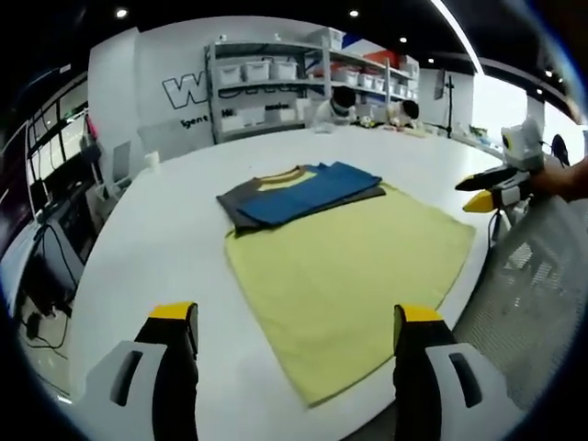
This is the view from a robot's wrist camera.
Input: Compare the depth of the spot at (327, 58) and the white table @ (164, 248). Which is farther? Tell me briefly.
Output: the spot at (327, 58)
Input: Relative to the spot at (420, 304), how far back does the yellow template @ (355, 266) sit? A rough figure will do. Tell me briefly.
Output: The gap is 56 mm.
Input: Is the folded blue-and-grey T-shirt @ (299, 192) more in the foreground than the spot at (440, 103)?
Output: yes
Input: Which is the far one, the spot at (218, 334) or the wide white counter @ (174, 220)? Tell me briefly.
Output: That would be the wide white counter @ (174, 220).
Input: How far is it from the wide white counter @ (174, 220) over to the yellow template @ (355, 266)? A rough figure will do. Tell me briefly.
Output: It's about 333 mm.
